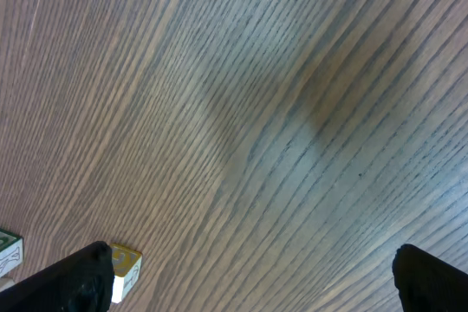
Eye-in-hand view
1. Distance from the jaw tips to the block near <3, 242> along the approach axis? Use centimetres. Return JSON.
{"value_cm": 12.7}
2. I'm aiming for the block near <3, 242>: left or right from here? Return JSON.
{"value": "left"}
